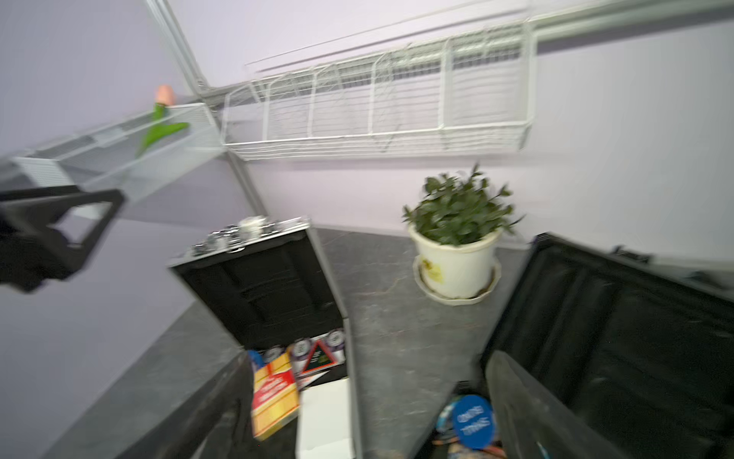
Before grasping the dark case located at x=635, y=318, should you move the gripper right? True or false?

true

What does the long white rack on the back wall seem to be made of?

It seems to be made of white-coated metal wire.

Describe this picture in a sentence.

A potted green plant stands on a grey surface between two open dark cases with items in them, with white wire racks on the pale walls behind.

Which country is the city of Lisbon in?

Lisbon is in Portugal.

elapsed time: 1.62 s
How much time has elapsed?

1.62 seconds have elapsed.

